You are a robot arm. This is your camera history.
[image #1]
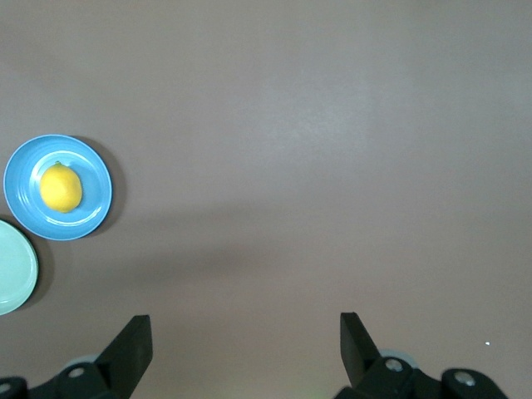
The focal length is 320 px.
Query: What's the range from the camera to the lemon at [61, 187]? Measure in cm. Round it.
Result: 56 centimeters
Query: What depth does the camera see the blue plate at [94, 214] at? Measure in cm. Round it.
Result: 61 centimeters
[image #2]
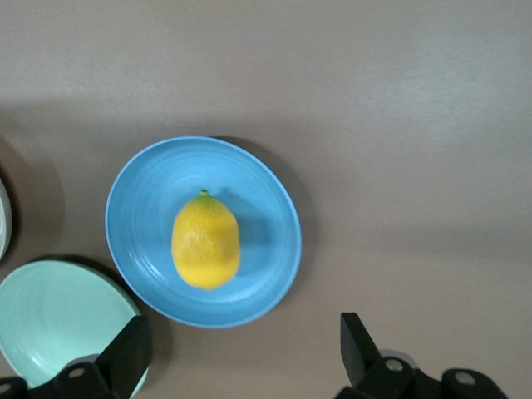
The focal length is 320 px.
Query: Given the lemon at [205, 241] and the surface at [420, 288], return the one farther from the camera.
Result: The surface at [420, 288]
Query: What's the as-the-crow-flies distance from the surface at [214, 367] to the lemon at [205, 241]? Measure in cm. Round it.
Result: 20 centimeters
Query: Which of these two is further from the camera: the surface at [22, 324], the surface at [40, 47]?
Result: The surface at [22, 324]
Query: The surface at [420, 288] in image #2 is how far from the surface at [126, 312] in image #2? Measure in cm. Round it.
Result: 32 centimeters
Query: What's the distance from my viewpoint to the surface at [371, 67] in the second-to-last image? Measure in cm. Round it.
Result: 59 centimeters
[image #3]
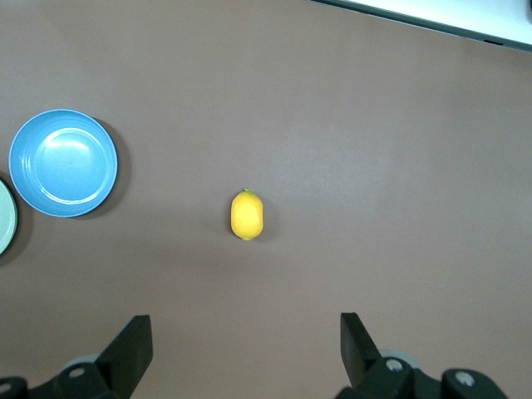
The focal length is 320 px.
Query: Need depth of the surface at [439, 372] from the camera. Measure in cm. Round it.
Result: 62 centimeters
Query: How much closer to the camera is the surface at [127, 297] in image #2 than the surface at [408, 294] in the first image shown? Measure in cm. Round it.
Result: 30 centimeters
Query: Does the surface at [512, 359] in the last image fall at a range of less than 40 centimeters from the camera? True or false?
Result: False
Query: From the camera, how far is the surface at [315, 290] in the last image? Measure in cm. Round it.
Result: 62 centimeters
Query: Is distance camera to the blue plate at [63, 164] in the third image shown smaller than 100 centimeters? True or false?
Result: True
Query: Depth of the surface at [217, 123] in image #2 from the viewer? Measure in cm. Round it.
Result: 31 centimeters
